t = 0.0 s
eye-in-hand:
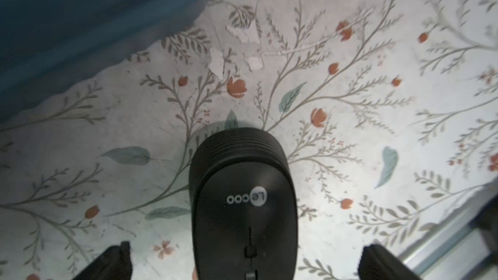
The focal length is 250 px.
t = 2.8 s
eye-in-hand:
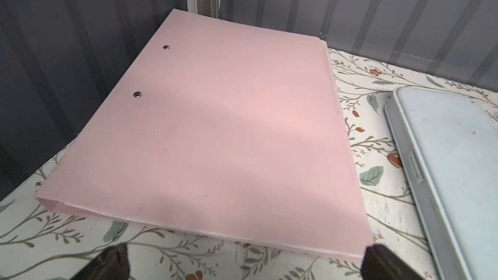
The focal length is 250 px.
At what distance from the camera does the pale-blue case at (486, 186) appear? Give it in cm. 18.6
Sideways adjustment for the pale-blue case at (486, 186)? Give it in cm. right 18.3
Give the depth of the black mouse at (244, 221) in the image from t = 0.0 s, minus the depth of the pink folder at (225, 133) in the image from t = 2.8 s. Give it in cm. -10.6
